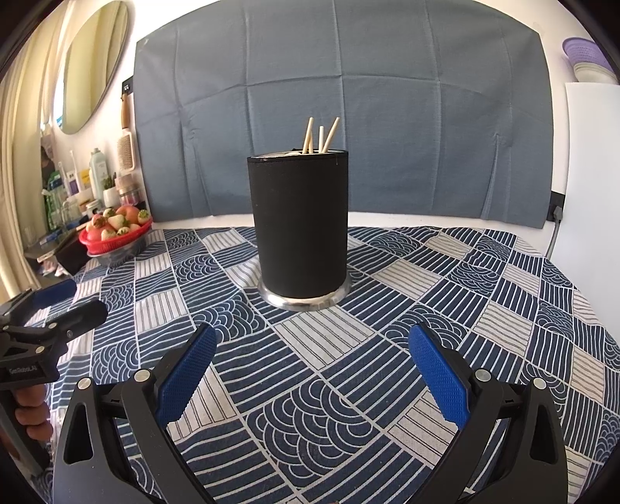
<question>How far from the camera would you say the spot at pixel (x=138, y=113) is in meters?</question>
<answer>approximately 0.454 m</answer>
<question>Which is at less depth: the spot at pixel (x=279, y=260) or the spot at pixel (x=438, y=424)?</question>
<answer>the spot at pixel (x=438, y=424)</answer>
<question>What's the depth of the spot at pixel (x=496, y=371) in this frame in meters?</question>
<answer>approximately 0.150 m</answer>
